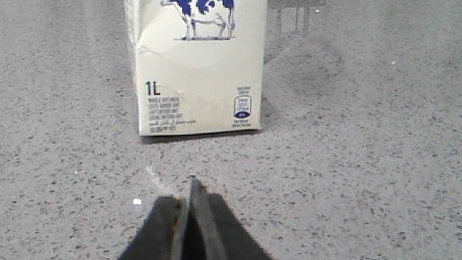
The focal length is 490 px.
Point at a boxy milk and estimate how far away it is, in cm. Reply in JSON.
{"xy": [197, 38], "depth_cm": 26.0}
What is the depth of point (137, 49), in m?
0.260
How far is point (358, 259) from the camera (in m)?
0.201
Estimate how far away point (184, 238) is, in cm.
10.0
